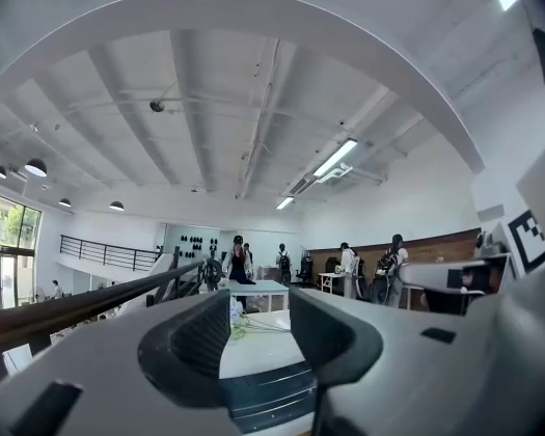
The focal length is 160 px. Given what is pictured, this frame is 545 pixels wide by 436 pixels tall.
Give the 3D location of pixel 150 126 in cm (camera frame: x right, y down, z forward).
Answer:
(-275.8, -209.7, 259.8)

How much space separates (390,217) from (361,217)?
0.854 m

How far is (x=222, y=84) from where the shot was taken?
1879mm

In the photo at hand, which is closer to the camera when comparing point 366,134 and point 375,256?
point 366,134

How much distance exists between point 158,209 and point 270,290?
218.18 inches

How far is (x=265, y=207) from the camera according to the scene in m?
6.285

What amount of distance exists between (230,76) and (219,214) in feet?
15.769

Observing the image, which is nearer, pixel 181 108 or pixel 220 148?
pixel 181 108

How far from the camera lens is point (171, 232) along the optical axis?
565.0 centimetres

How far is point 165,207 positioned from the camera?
5.287m

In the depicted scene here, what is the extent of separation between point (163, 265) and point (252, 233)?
340.0 centimetres

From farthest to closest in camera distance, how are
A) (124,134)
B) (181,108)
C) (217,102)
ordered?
(124,134) → (181,108) → (217,102)

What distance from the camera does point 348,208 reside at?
172.07 inches

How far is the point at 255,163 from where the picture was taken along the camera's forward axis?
4.026 meters

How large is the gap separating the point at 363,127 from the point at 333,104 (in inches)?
25.62

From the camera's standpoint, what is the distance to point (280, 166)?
13.473ft

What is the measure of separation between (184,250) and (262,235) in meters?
3.290

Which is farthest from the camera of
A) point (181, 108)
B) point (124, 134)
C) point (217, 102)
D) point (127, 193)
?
point (127, 193)

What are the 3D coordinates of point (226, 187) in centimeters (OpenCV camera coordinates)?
(-175.7, -118.5, 577.4)

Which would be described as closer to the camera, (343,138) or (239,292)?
(239,292)

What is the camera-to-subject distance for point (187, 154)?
374.8cm

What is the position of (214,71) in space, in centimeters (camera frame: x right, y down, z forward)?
(-80.4, -214.7, 163.9)

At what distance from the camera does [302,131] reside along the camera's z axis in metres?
2.820
